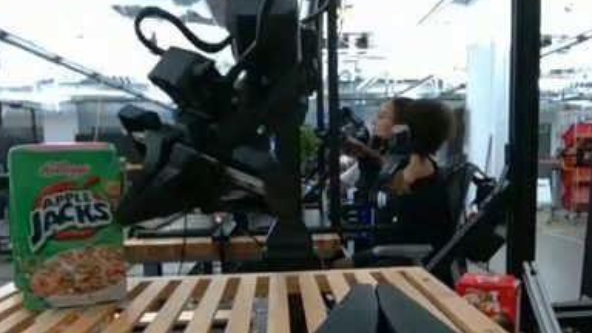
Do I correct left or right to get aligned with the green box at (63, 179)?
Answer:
left
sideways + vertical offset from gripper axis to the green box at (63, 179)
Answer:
left: 0.215 m / down: 0.043 m
